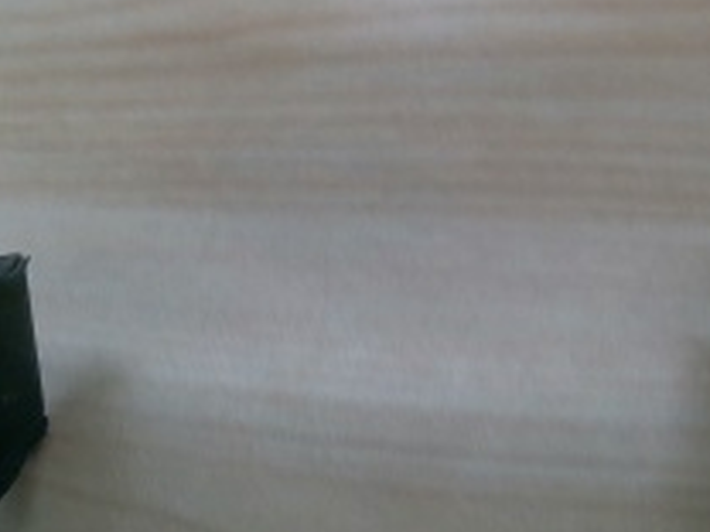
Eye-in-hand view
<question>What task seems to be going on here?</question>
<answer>No clear task can be made out, as the view is mostly a bare wood-grain surface.</answer>
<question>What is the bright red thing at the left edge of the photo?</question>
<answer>It's black, not red; possibly a gripper finger.</answer>
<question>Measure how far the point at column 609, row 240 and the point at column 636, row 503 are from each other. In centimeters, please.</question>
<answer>3.7 centimeters</answer>
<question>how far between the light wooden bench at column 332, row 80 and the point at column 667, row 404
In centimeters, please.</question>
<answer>7.0 centimeters</answer>
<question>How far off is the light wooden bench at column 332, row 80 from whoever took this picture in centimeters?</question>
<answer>12.1 centimeters</answer>
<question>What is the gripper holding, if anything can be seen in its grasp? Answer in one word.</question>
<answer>Nothing</answer>
